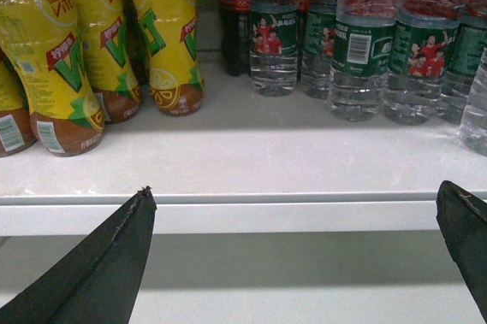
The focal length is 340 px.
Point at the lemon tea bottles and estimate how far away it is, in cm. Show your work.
Position in the image: (45, 50)
Endpoints: (4, 53), (77, 24)
Apparent span = sqrt((77 - 4)**2 + (53 - 24)**2) = 79 px
Real span ~ 6.5 cm
Depth = focal length * real span / apparent span = 340 * 6.5 / 79 = 28.0 cm
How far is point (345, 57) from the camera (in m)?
0.38
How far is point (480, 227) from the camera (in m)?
0.08
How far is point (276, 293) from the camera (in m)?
0.49
